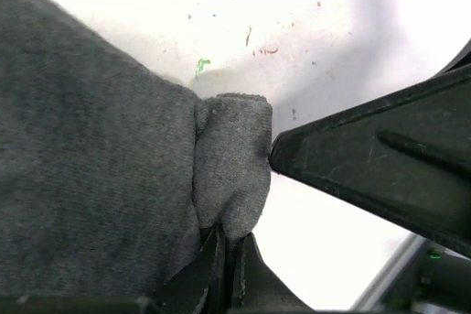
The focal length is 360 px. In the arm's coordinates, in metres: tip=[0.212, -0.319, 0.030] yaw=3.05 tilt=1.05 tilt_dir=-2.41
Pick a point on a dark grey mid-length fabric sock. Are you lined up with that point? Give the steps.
Dark grey mid-length fabric sock: at (81, 154)
Where the gripper would land if lowered vertically: (211, 231)
Gap right in the picture ≈ -0.054 m
Gap up in the picture ≈ 0.036 m
Picture right, in the arm's axes = (cos(yaw), sin(yaw)) = (cos(3.05), sin(3.05)) = (-0.996, 0.091)
Picture up, in the arm's axes = (-sin(yaw), cos(yaw)) = (-0.091, -0.996)
Move = gap right × picture right + gap up × picture up = -0.054 × (-0.996, 0.091) + 0.036 × (-0.091, -0.996) = (0.051, -0.041) m
Goal = tip + move = (0.212, -0.319) + (0.051, -0.041) = (0.263, -0.360) m
Distance to move = √(0.051² + (-0.041)²) = 0.065 m
Lined up (within 0.02 m)? 0.065 ≥ 0.02, so no
